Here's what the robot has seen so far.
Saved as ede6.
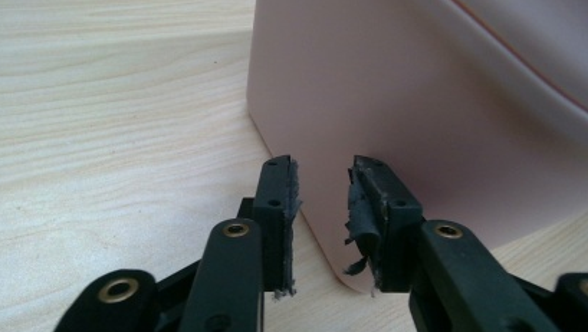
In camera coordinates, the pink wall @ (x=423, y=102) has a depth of 7.3 cm.
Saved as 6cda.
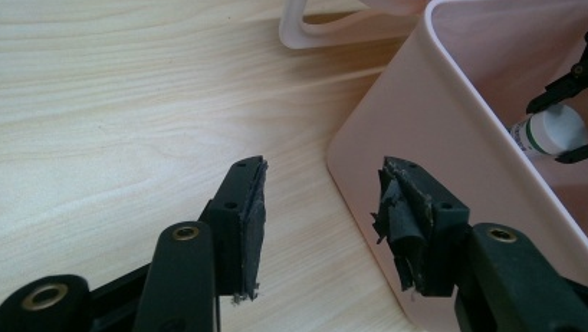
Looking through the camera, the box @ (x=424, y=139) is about 14.4 cm away.
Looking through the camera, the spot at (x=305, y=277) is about 19.6 cm away.
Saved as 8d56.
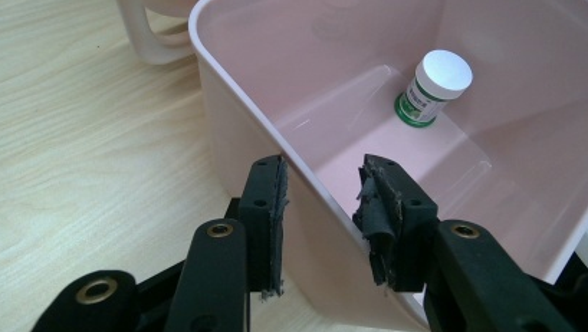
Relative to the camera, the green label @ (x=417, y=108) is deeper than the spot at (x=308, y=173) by 17.6 cm.
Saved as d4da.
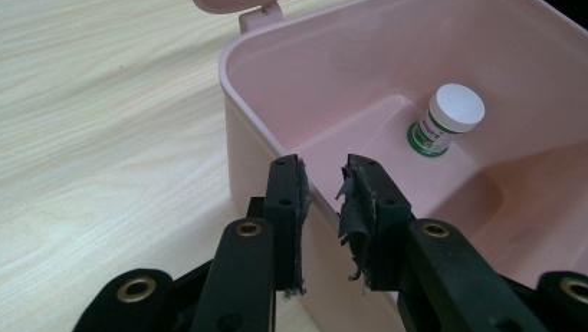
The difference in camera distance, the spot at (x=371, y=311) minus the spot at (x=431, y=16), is -13.6 cm.
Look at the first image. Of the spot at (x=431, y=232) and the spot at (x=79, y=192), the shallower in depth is the spot at (x=431, y=232).
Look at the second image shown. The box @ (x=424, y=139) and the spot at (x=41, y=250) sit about 20.2 cm from each other.
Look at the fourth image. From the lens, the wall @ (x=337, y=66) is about 21.3 cm away.
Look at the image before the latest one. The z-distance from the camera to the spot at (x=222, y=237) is 6.6 cm.
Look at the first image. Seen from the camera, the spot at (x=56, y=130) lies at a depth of 16.9 cm.
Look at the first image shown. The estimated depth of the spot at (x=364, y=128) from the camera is 9.2 cm.
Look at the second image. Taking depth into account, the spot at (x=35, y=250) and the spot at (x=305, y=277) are 14.8 cm apart.
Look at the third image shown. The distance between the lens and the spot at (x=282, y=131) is 25.1 cm.
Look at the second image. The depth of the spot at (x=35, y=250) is 16.2 cm.
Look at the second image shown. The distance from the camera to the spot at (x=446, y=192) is 8.2 cm.
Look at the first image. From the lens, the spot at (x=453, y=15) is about 6.1 cm away.
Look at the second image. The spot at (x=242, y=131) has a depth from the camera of 22.7 cm.
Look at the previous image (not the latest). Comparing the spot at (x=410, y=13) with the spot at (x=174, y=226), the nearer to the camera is the spot at (x=174, y=226).
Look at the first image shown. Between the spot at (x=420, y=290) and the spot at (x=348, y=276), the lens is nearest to the spot at (x=420, y=290).
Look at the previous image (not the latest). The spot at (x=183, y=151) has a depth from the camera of 23.1 cm.
